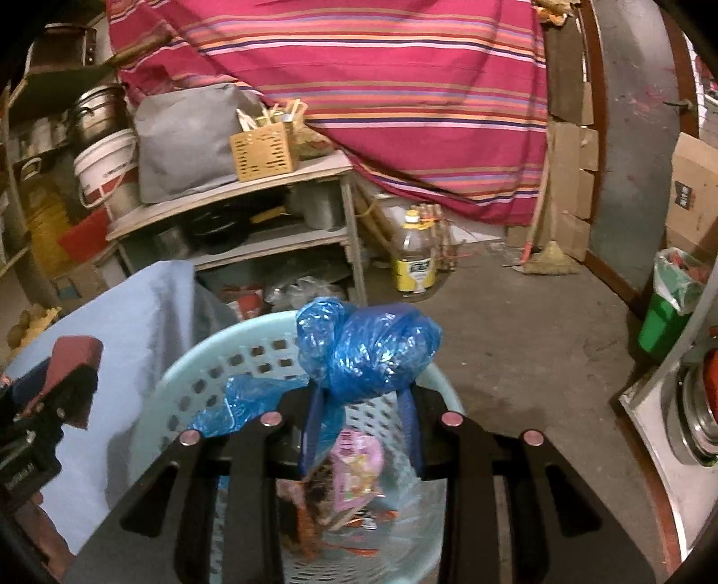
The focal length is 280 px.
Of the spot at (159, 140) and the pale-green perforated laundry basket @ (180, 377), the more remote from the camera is the spot at (159, 140).
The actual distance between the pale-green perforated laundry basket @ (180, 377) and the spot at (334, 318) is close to 18.3 centimeters.
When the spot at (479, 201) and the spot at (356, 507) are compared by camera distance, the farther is the spot at (479, 201).
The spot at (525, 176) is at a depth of 104.9 centimeters.
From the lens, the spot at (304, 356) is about 10.8 centimeters away.
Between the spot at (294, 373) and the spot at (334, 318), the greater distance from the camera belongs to the spot at (294, 373).
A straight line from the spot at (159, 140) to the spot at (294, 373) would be 78.2 centimeters long.
